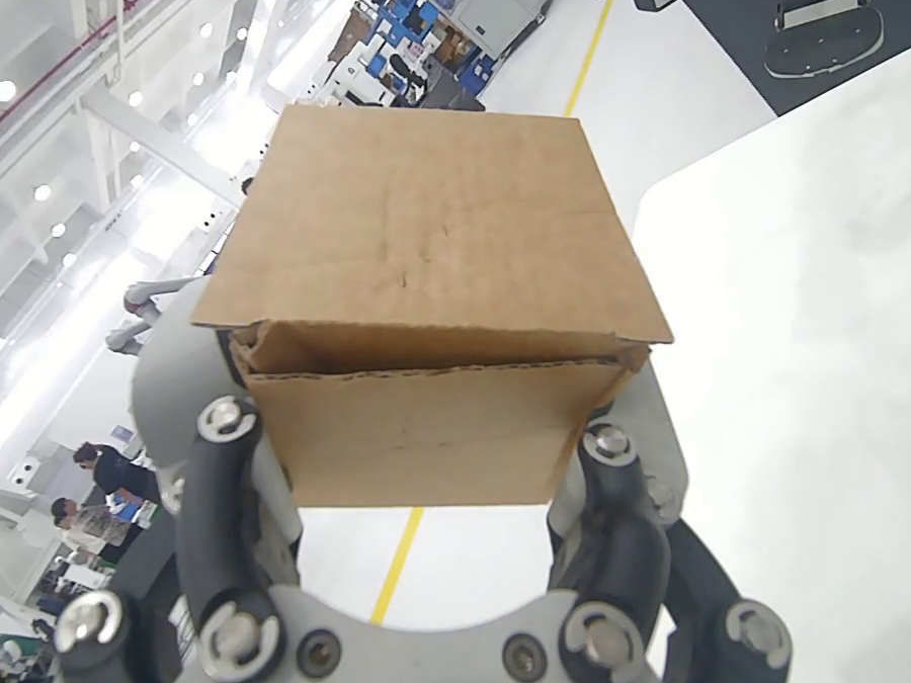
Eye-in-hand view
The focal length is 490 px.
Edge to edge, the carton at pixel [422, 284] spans 8.0 centimeters.
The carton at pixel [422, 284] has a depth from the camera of 8.5 centimeters.
